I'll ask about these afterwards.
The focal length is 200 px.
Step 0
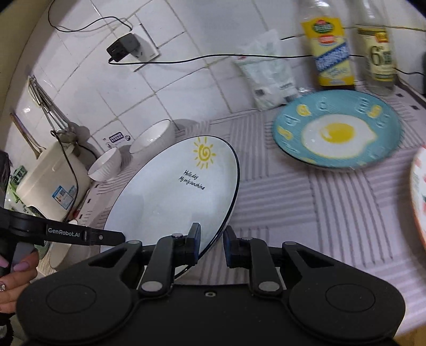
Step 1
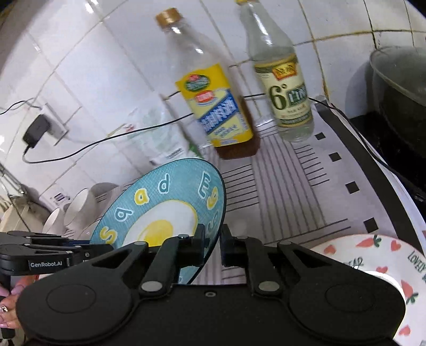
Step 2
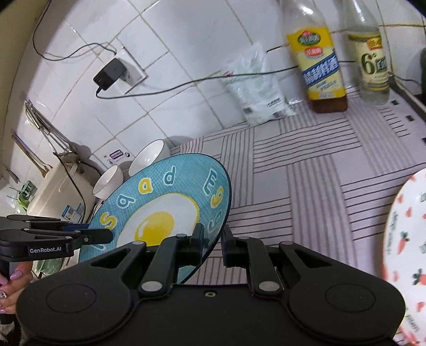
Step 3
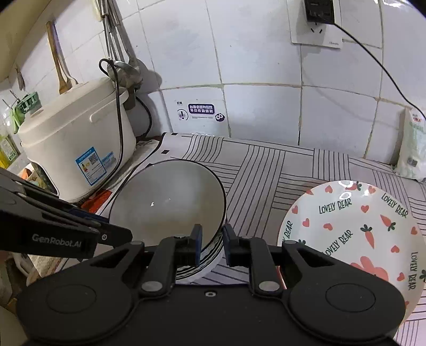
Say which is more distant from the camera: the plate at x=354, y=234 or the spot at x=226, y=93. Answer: The spot at x=226, y=93.
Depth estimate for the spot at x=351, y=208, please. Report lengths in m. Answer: Roughly 0.210 meters.
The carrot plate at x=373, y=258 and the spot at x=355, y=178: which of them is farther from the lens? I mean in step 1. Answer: The spot at x=355, y=178.
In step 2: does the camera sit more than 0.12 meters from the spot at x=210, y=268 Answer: Yep.
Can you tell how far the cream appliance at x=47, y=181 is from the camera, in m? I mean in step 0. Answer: Roughly 0.444 meters.
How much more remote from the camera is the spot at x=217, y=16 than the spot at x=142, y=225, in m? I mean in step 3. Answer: Roughly 0.071 meters.
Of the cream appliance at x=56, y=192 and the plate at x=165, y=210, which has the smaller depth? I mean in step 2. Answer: The plate.
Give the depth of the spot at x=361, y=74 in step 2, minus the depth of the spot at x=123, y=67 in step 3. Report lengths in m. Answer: -0.079 meters.
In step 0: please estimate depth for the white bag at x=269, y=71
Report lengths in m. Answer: Roughly 0.313 meters.
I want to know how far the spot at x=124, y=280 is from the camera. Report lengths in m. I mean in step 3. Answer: Roughly 0.061 meters.
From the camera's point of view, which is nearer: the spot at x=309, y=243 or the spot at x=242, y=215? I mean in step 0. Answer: The spot at x=309, y=243.
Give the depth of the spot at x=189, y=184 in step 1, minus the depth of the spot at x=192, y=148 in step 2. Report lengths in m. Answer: -0.254 meters.
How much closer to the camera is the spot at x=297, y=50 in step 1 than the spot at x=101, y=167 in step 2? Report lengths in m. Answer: 0.396 meters.
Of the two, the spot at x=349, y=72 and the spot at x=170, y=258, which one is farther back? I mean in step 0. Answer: The spot at x=349, y=72.
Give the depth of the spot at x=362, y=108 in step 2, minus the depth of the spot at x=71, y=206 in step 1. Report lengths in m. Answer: -0.191 meters.
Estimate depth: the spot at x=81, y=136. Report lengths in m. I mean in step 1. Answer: Roughly 0.382 meters.
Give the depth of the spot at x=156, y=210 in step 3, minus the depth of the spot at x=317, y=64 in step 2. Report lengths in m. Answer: -0.053 meters.
